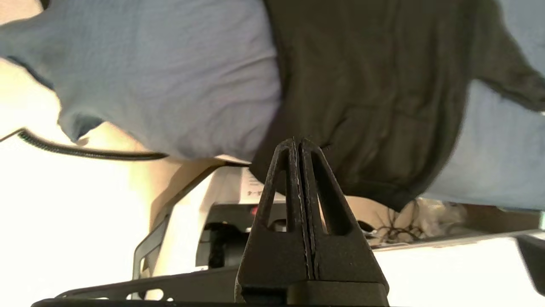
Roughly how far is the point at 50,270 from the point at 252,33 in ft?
2.523

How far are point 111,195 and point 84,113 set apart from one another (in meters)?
0.451

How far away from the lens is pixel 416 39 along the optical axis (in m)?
0.538

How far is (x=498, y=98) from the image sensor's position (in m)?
0.725

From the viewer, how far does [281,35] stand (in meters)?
0.392

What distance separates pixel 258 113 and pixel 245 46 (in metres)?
0.097

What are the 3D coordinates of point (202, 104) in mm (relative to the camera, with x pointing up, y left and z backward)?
(75, 98, -389)

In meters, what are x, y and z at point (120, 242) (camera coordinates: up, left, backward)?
(-0.232, 0.420, -0.767)

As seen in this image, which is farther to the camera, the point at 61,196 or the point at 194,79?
the point at 61,196

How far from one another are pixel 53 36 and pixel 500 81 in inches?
34.88

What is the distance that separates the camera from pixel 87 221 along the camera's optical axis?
735 mm

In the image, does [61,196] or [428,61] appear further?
[61,196]

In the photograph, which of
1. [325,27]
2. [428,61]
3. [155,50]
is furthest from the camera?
[428,61]

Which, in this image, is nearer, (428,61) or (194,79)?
(194,79)

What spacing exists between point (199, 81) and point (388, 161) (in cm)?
38.6

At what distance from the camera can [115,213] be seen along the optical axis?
2.509ft

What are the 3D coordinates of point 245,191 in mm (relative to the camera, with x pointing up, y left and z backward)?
(-90, 74, -765)

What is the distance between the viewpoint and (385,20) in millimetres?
502

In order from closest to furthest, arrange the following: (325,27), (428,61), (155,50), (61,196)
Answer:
(155,50)
(325,27)
(428,61)
(61,196)

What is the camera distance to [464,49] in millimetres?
603

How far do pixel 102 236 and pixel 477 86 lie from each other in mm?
1034

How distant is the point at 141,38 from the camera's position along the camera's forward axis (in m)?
0.330

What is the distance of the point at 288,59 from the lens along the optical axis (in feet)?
1.304
